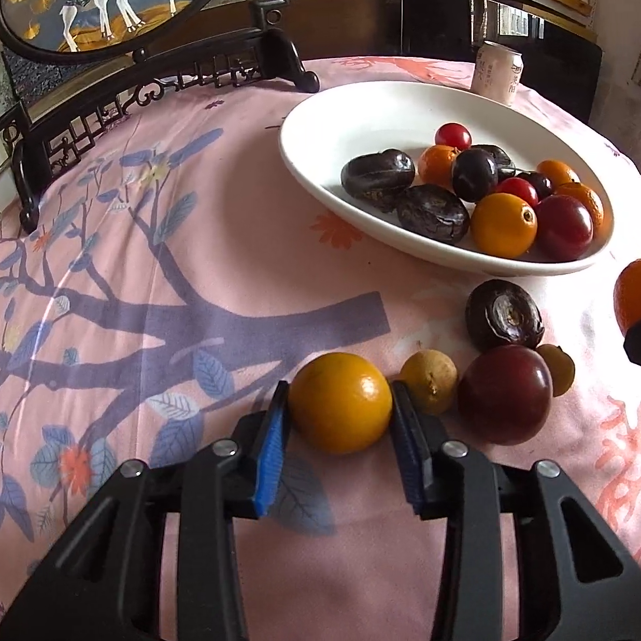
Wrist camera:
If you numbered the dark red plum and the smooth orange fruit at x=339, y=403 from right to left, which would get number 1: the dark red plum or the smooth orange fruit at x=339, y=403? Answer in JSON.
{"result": "the dark red plum"}

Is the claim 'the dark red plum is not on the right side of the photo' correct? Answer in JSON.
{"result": "no"}

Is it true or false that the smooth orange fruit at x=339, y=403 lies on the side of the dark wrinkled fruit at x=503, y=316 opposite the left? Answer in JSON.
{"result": "false"}

